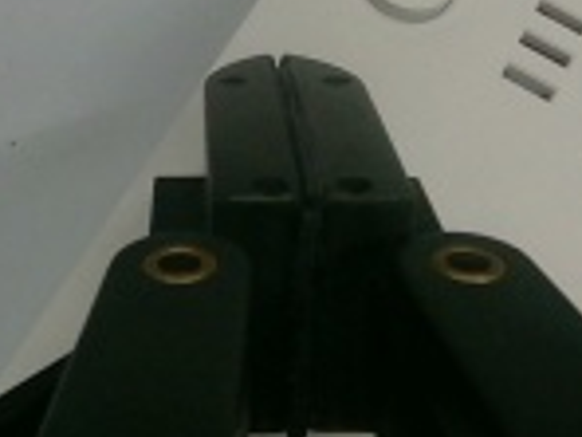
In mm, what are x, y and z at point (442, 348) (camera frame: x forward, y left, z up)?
(66, -11, -10)

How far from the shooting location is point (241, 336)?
6.5 cm

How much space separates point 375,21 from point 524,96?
0.077ft

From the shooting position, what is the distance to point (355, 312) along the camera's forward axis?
3.14 inches

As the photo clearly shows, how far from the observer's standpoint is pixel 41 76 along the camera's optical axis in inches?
5.69

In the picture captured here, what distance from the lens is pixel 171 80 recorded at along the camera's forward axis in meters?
0.15

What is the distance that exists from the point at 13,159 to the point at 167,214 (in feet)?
0.20

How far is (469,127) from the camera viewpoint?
0.12m

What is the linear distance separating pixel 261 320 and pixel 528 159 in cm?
5.6

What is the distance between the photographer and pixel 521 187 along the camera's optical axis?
11.8 cm

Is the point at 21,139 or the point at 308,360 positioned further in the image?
the point at 21,139

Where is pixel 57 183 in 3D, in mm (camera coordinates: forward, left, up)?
(139, 39, 6)

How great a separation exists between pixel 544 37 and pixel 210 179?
0.07 m

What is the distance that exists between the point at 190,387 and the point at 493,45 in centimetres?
8.3

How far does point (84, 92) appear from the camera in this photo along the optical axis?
0.475 feet

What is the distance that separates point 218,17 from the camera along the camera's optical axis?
154 millimetres

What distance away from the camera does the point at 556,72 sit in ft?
0.41

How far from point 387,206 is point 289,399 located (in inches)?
0.85

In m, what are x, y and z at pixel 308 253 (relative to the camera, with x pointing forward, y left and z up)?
(0.078, -0.001, -0.003)

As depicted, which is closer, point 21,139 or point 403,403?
point 403,403
